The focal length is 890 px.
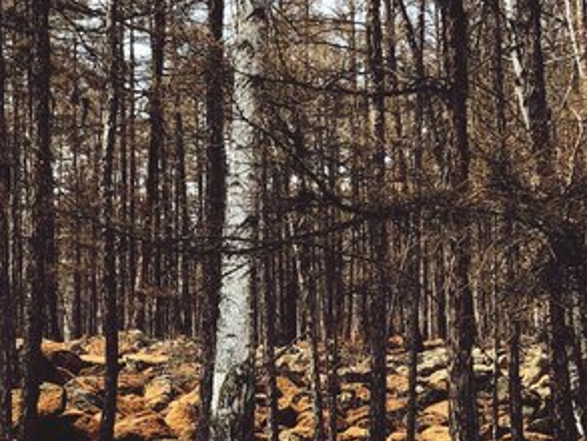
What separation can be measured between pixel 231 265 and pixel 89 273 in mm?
28803

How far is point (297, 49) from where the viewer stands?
13.2 meters

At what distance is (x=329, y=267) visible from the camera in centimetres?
1060

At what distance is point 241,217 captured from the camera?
7748 millimetres

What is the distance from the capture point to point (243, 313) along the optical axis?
7817 millimetres

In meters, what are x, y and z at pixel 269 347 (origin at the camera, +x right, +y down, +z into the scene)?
(-0.30, 1.56, 10.76)

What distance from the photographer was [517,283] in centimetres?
561

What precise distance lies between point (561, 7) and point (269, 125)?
1411 centimetres

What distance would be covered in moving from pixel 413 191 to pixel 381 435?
15.0 ft

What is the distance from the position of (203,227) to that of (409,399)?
3.72 metres

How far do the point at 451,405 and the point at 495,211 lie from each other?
212cm

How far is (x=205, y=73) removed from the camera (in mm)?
10207

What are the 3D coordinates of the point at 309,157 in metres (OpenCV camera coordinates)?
(0.10, -0.42, 6.08)

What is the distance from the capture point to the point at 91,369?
880 inches

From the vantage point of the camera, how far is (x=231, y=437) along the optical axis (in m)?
7.64

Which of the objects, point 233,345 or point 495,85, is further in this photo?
point 495,85

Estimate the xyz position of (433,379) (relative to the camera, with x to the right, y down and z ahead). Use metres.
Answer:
(3.59, 4.09, 22.68)

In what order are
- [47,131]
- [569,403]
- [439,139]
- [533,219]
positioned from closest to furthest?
[533,219] → [439,139] → [569,403] → [47,131]

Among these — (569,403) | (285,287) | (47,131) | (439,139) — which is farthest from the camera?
(285,287)

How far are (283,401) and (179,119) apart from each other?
7.03 metres

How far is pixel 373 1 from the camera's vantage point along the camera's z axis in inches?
405

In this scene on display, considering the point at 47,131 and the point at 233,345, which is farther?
the point at 47,131
